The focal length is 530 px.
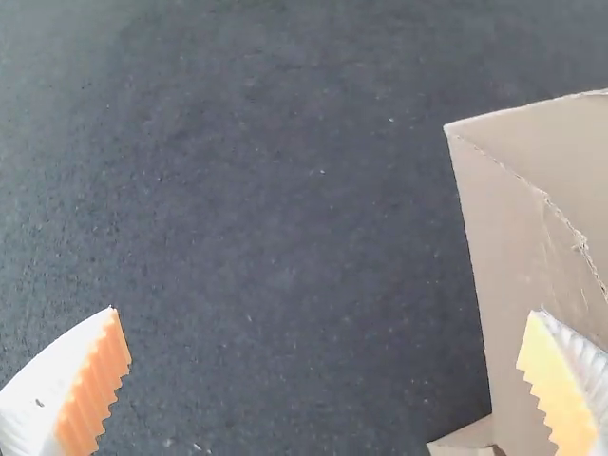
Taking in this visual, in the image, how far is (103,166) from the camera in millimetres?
315

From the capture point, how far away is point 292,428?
267 mm

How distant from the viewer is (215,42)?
358 millimetres

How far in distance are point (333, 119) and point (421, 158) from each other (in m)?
0.06

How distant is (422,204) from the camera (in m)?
0.32

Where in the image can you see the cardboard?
(532, 237)

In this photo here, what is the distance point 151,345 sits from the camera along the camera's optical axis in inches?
10.89

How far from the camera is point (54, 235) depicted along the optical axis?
0.29 m

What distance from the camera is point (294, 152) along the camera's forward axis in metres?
0.33

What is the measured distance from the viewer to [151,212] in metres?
0.31

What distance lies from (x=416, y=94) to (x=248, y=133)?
120 millimetres

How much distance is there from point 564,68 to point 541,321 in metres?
0.34

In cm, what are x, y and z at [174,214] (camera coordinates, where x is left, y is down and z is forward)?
(9.3, -1.4, 30.6)

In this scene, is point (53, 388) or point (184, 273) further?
point (184, 273)

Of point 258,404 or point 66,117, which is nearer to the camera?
point 258,404

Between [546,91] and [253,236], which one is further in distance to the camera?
[546,91]

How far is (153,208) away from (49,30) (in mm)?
217

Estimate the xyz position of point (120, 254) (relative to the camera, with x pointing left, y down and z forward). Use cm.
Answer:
(12.5, 1.0, 29.4)
